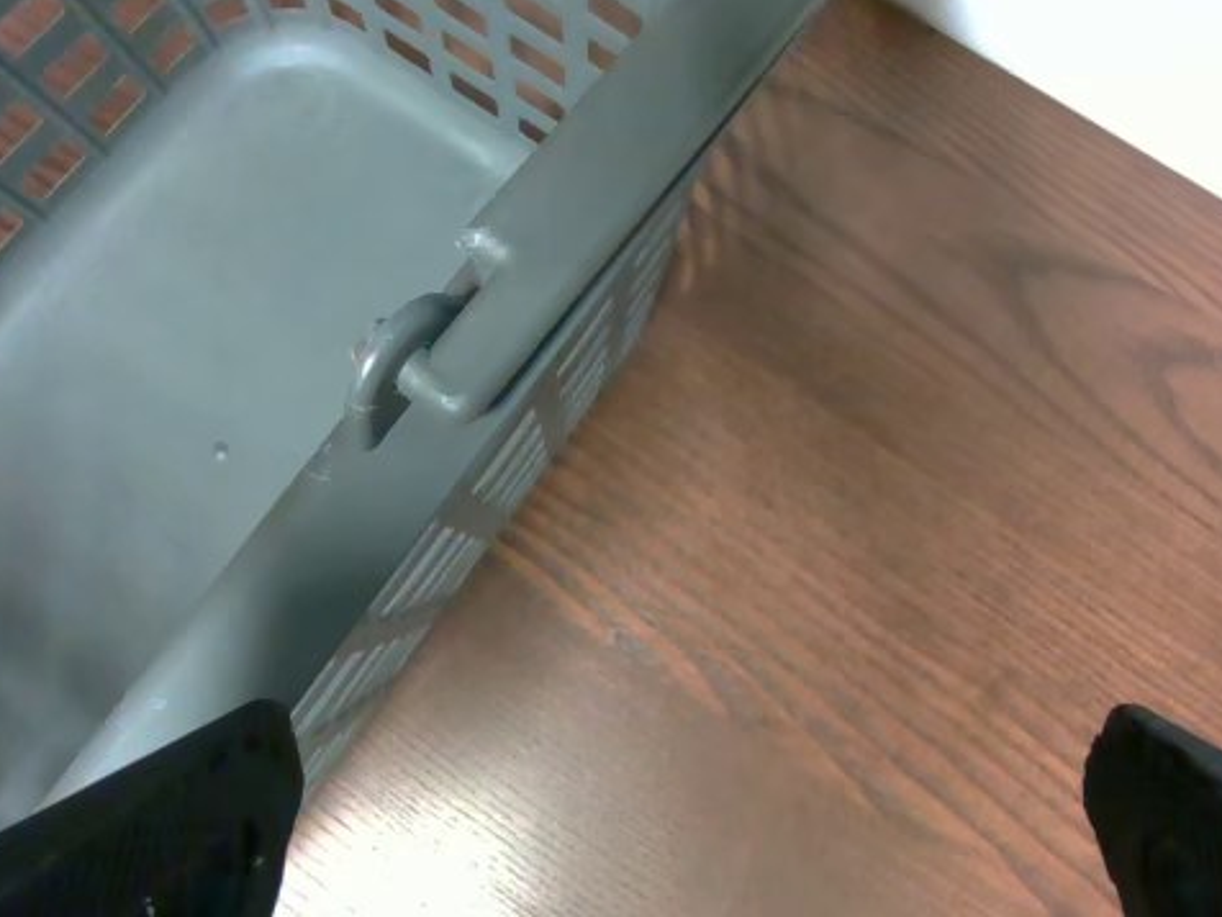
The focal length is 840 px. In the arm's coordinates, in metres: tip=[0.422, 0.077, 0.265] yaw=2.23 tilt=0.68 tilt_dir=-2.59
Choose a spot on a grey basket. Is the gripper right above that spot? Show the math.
Grey basket: at (255, 304)
Spot straight below the gripper: (629, 673)
Gap right in the picture ≈ -0.173 m
Gap up in the picture ≈ 0.161 m
Picture right, in the arm's axes = (cos(yaw), sin(yaw)) = (cos(2.23), sin(2.23)) = (-0.612, 0.790)
Picture up, in the arm's axes = (-sin(yaw), cos(yaw)) = (-0.790, -0.612)
Move = gap right × picture right + gap up × picture up = -0.173 × (-0.612, 0.790) + 0.161 × (-0.790, -0.612) = (-0.021, -0.235) m
Target = tip + move = (0.422, 0.077) + (-0.021, -0.235) = (0.401, -0.158) m
Length of the move = √((-0.021)² + (-0.235)²) = 0.236 m
Lined up (within 0.02 m)? 0.236 ≥ 0.02, so no
